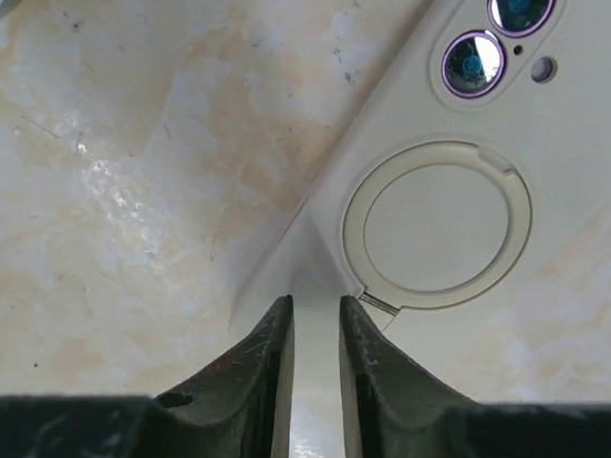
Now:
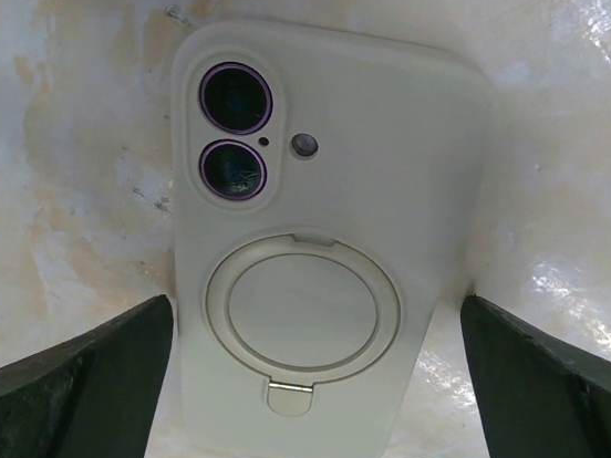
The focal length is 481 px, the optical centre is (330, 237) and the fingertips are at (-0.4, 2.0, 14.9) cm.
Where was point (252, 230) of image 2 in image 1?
[451, 130]
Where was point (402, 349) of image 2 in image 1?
[495, 296]
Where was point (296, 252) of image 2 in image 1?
[473, 167]
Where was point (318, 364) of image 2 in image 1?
[415, 288]
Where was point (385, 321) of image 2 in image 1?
[504, 260]
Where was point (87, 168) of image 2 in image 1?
[305, 6]
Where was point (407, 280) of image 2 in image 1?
[537, 231]
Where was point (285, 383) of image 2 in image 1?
[376, 299]
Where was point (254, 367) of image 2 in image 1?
[358, 273]
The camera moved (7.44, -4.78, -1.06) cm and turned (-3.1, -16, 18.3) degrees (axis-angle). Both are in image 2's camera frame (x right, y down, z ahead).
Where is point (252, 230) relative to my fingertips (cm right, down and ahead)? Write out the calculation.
Same point in image 1: (451, 130)
Lens distortion: small
With the camera's turn undone = (451, 130) rotated by (3.1, 16, -18.3) degrees = (558, 29)
Shift in x = 558 − 252 = 306 px
Pixels from centre = 558 − 330 = 228 px
Depth = (focal length × move right − pixels from centre × move ahead) ÷ shift = (481 × 7.44 − 228 × (-1.06)) ÷ 306 = (3578.64 − (-241.68)) ÷ 306 = 3820.32 ÷ 306 = 12.5 cm
Right of the camera = (x − centre x) × depth ÷ focal length = (252 − 330) × 12.5 ÷ 481 = -2.0 cm
Down from the camera = (y − centre y) × depth ÷ focal length = (230 − 237) × 12.5 ÷ 481 = -0.2 cm
From the fingertips = (right, down, depth) − fingertips = (-2.0, -0.2, 12.5) − (-0.4, 2.0, 14.9) = (-1.6, -2.2, -2.4) cm
If I closed now, would that point be between the fingertips? no
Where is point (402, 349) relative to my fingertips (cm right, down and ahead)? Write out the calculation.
Same point in image 1: (495, 296)
Lens distortion: small
With the camera's turn undone = (495, 296) rotated by (3.1, 16, -18.3) degrees = (671, 190)
Shift in x = 671 − 402 = 269 px
Pixels from centre = 671 − 330 = 341 px
Depth = (focal length × move right − pixels from centre × move ahead) ÷ shift = (481 × 7.44 − 341 × (-1.06)) ÷ 269 = (3578.64 − (-361.46)) ÷ 269 = 3940.1 ÷ 269 = 14.6 cm
Right of the camera = (x − centre x) × depth ÷ focal length = (402 − 330) × 14.6 ÷ 481 = 2.2 cm
Down from the camera = (y − centre y) × depth ÷ focal length = (349 − 237) × 14.6 ÷ 481 = 3.4 cm
From the fingertips = (right, down, depth) − fingertips = (2.2, 3.4, 14.6) − (-0.4, 2.0, 14.9) = (2.6, 1.4, -0.3) cm
If I closed now, would that point be between the fingertips? maybe
